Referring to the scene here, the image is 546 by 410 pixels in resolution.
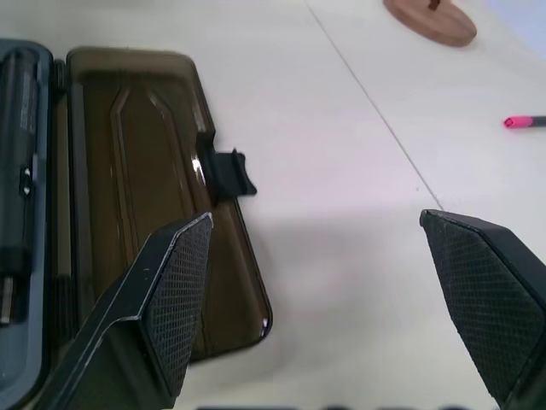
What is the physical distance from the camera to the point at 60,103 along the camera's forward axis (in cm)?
20.1

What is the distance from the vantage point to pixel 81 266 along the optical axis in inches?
6.01

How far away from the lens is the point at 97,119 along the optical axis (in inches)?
8.04

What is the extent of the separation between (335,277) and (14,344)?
0.147 m

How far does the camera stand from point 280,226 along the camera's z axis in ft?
0.646

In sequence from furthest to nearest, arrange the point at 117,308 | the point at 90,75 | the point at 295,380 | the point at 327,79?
the point at 327,79, the point at 90,75, the point at 295,380, the point at 117,308

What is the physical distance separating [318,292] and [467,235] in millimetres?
112

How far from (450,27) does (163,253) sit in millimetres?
538

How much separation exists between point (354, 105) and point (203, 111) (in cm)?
14.3

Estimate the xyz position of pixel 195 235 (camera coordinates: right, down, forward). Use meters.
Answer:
(-0.019, 0.008, 0.087)

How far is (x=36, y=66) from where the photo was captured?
0.201 meters

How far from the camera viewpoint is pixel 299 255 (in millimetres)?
190

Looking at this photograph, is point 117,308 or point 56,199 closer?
point 117,308

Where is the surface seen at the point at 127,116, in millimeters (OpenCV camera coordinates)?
(-91, -56, 212)

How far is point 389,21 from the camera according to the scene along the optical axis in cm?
44.2

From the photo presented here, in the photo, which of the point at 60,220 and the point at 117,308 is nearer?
the point at 117,308

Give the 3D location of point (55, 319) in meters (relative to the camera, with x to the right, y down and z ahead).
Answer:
(-0.088, 0.047, 0.135)

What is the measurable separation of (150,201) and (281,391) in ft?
0.376

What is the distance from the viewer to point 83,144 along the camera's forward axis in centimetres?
19.1

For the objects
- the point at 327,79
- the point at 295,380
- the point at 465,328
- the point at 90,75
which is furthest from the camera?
the point at 327,79

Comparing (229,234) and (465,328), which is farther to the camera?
(229,234)

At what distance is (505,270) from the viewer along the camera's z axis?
64mm

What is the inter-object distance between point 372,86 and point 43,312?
0.319 m
